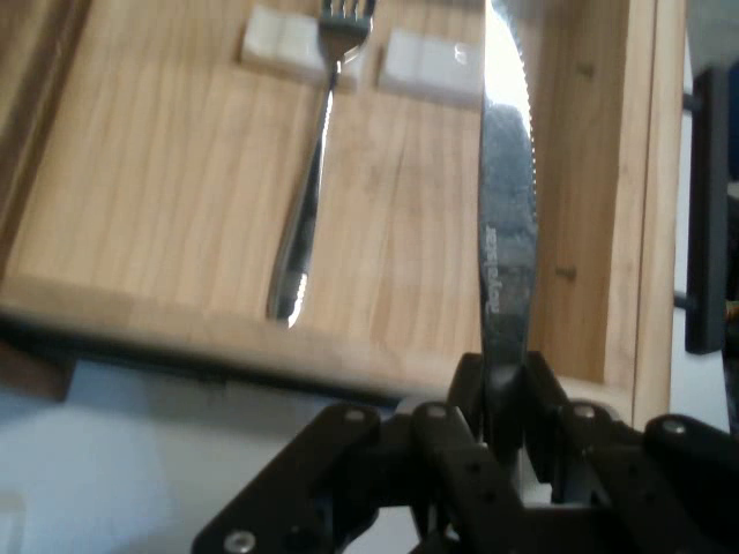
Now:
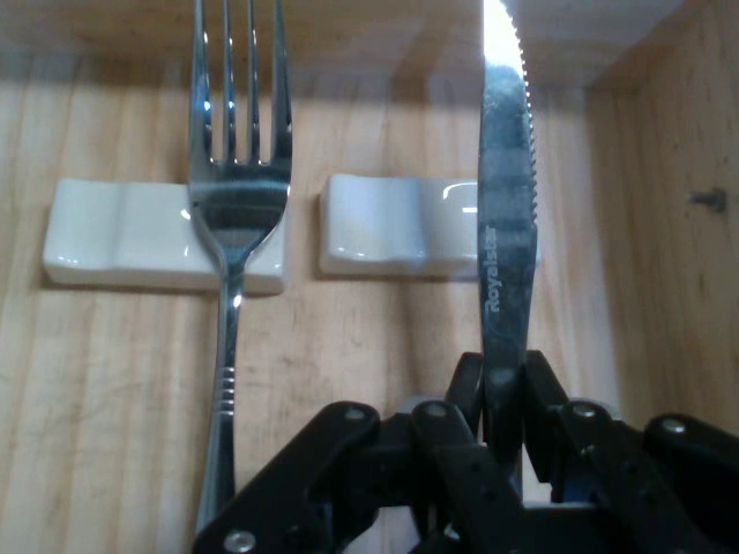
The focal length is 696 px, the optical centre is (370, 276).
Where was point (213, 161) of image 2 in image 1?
[334, 11]
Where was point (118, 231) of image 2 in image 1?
[280, 39]
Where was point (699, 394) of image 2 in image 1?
[566, 176]
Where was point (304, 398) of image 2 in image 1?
[359, 146]
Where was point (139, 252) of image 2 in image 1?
[289, 51]
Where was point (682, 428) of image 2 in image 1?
on the gripper
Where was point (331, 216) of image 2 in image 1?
[390, 54]
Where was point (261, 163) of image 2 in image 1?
[358, 16]
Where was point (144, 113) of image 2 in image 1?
out of view
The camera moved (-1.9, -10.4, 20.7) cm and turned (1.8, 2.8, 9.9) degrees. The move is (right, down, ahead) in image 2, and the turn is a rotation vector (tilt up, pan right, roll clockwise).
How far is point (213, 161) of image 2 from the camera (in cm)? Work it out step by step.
Same point in image 1: (334, 11)
Lens distortion: small
Without the rotation = (334, 11) rotated by (-1.8, -2.8, -9.9) degrees = (258, 47)
Parallax in y = 47 - 161 = -114 px
Pixels from centre = 47 - 276 = -229 px
Depth = (focal length * move down - pixels from centre * move ahead) / parallax = (696 * (-10.4) - (-229) * 20.7) / (-114) = (-7238.4 - (-4740.3)) / (-114) = -2498.1 / (-114) = 21.9 cm
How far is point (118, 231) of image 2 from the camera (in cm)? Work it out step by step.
Same point in image 1: (280, 39)
Lens distortion: small
Without the rotation = (280, 39) rotated by (-1.8, -2.8, -9.9) degrees = (209, 83)
Parallax in y = 83 - 231 = -148 px
Pixels from centre = 83 - 276 = -193 px
Depth = (focal length * move down - pixels from centre * move ahead) / parallax = (696 * (-10.4) - (-193) * 20.7) / (-148) = (-7238.4 - (-3995.1)) / (-148) = -3243.3 / (-148) = 21.9 cm
